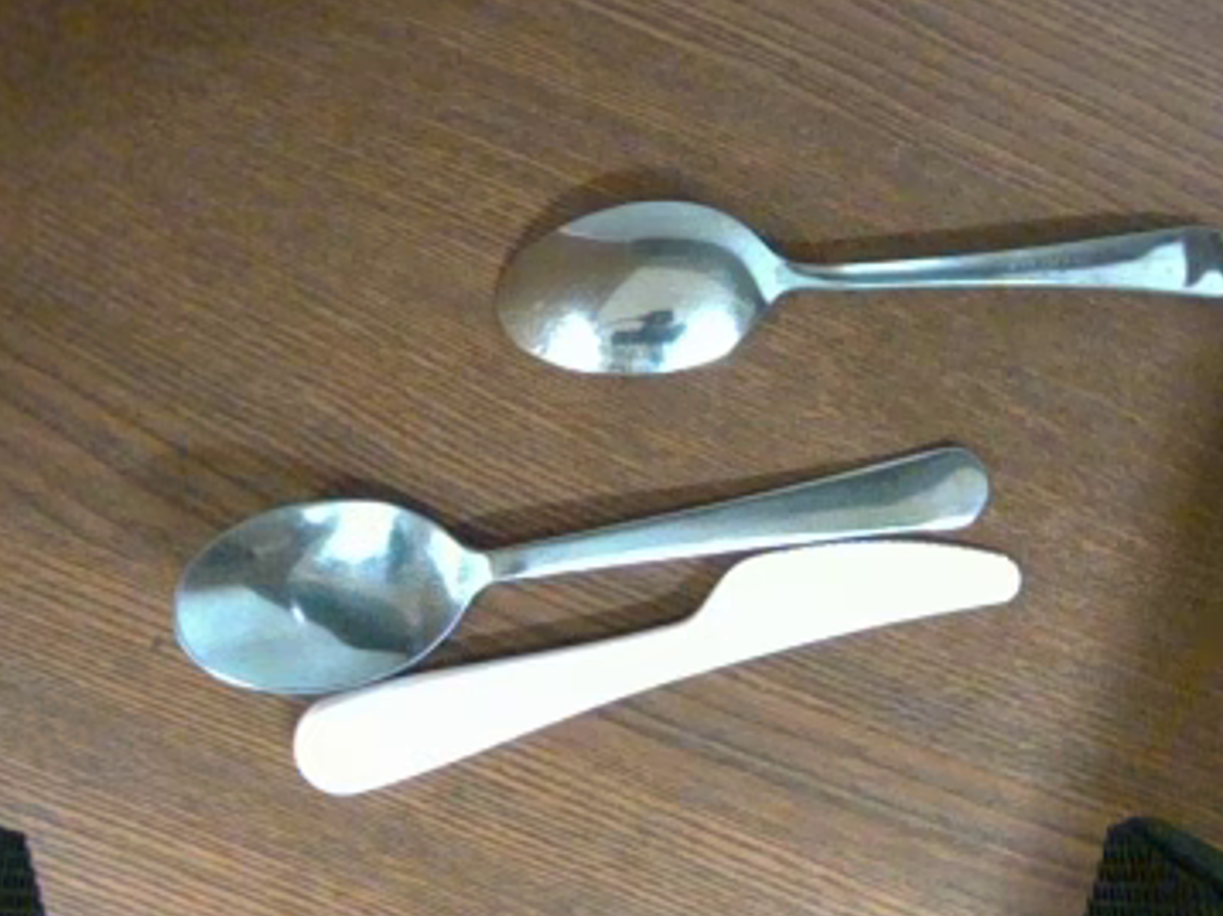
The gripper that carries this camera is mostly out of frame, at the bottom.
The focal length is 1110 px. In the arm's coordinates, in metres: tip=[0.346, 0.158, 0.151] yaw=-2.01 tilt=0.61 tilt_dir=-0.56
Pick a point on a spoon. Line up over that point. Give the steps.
Spoon: at (633, 295)
Where the gripper would land: (512, 744)
Offset right in the image ≈ 0.027 m
Offset up in the image ≈ 0.104 m
Image right, in the arm's axes = (cos(yaw), sin(yaw)) = (cos(-2.01), sin(-2.01)) = (-0.425, -0.905)
Image up, in the arm's axes = (-sin(yaw), cos(yaw)) = (0.905, -0.425)
Move = offset right · image right + offset up · image up = 0.027 · (-0.425, -0.905) + 0.104 · (0.905, -0.425) = (0.083, -0.069) m
New position = tip + move = (0.346, 0.158) + (0.083, -0.069) = (0.429, 0.089) m
Length of the move = √(0.083² + (-0.069)²) = 0.108 m
Lined up before moving (within 0.02 m)? 0.108 ≥ 0.02, so no
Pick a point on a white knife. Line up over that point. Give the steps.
White knife: at (391, 729)
Where the gripper would land: (512, 744)
Offset right in the image ≈ -0.027 m
Offset up in the image ≈ 0.003 m
Image right, in the arm's axes = (cos(yaw), sin(yaw)) = (cos(-2.01), sin(-2.01)) = (-0.425, -0.905)
Image up, in the arm's axes = (-sin(yaw), cos(yaw)) = (0.905, -0.425)
Move = offset right · image right + offset up · image up = -0.027 · (-0.425, -0.905) + 0.003 · (0.905, -0.425) = (0.014, 0.023) m
New position = tip + move = (0.346, 0.158) + (0.014, 0.023) = (0.360, 0.181) m
Length of the move = √(0.014² + 0.023²) = 0.027 m
Lined up before moving (within 0.02 m)? 0.027 ≥ 0.02, so no
